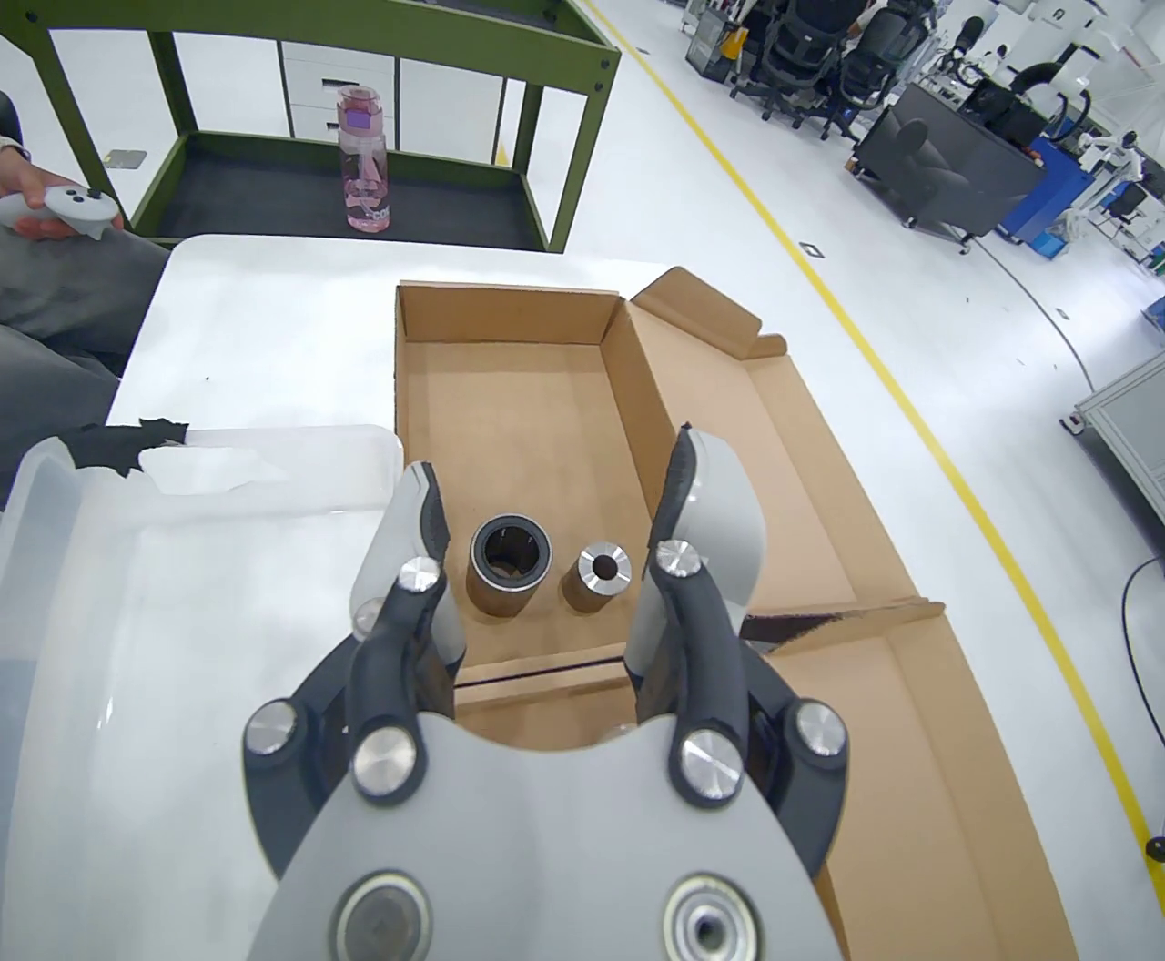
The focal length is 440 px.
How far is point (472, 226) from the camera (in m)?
0.85
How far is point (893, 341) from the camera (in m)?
1.91
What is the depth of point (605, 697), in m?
0.31
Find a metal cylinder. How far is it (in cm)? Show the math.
Position in the image: (491, 591)
Endpoints: (468, 560), (548, 571)
Span in pixels = sqrt((548 - 468)^2 + (571 - 560)^2) = 81 px
True span ≈ 4.9 cm
Distance from the camera = focal length * true span / span in pixels = 440 * 4.9 / 81 = 26.6 cm
